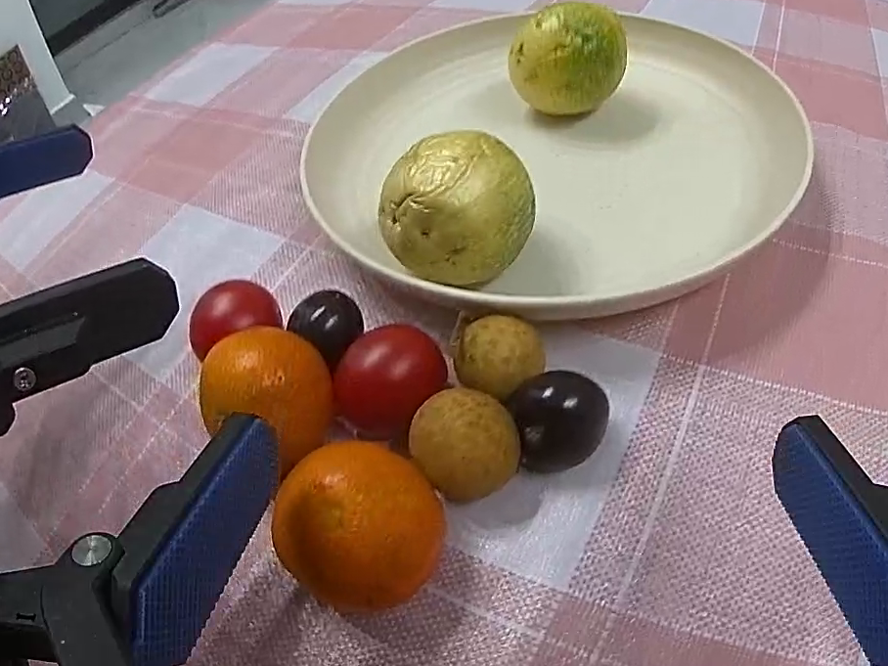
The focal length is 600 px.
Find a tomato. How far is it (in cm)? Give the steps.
Pixel: (392, 368)
Edges: (348, 420), (426, 334)
Size in pixels = sqrt((426 - 348)**2 + (420 - 334)**2) = 116 px
Physical size ~ 3.1 cm
Depth = focal length * physical size / size in pixels = 600 * 3.1 / 116 = 16.0 cm
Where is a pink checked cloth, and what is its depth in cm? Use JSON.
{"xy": [626, 659], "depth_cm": 11.3}
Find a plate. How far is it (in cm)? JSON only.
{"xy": [664, 187], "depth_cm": 22.4}
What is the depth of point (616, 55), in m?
0.239
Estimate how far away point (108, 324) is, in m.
0.100
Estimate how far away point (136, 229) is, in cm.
24.0
